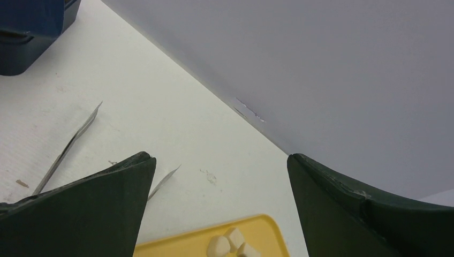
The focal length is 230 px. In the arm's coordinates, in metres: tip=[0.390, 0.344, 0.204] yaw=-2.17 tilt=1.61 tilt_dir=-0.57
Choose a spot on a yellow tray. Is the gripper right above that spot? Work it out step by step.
Yellow tray: at (186, 244)
Where the gripper would land: (119, 236)
Error right in the image: about 0.086 m
Error up in the image: about 0.007 m, ignoring height (the point only appears below the landing spot because of the viewpoint)
Image right, in the arm's axes = (cos(yaw), sin(yaw)) = (cos(-2.17), sin(-2.17)) = (-0.564, -0.826)
Image up, in the arm's axes = (-sin(yaw), cos(yaw)) = (0.826, -0.564)
Move = error right * image right + error up * image up = 0.086 * (-0.564, -0.826) + 0.007 * (0.826, -0.564) = (-0.043, -0.075) m
Goal = tip + move = (0.390, 0.344) + (-0.043, -0.075) = (0.347, 0.269) m
Distance to move = sqrt((-0.043)^2 + (-0.075)^2) = 0.086 m
Lined up (within 0.02 m)? 0.086 >= 0.02, so no
